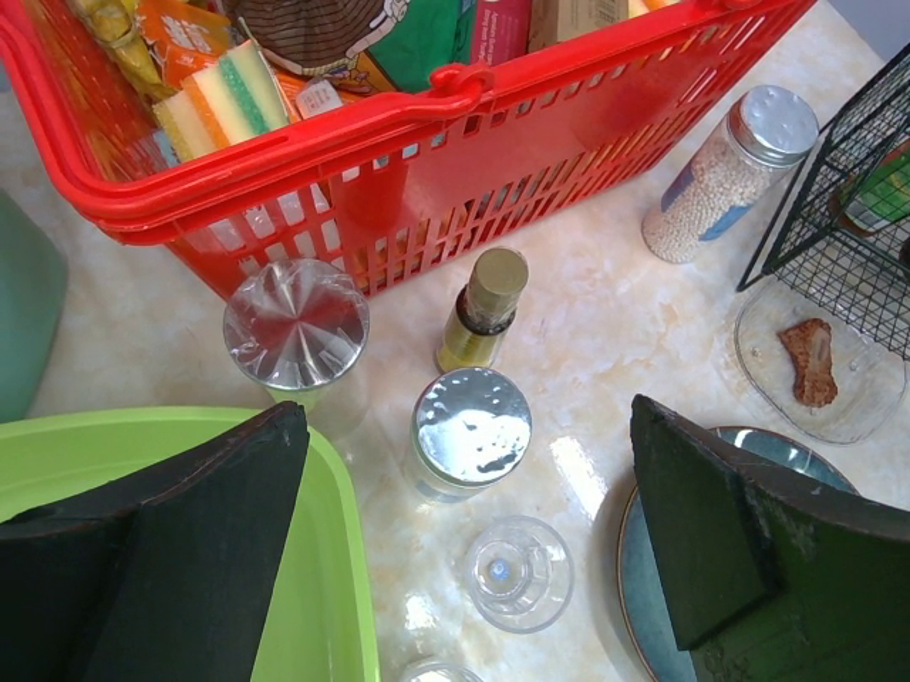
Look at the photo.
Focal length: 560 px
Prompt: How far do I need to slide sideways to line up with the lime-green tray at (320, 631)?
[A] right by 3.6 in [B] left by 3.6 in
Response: [B]

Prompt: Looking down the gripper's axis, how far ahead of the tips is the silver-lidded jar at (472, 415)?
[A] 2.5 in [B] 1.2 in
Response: [A]

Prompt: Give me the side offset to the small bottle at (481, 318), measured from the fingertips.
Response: Right by 0.3 in

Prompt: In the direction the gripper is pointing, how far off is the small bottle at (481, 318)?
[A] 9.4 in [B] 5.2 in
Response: [B]

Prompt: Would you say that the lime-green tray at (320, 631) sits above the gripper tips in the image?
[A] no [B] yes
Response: [A]

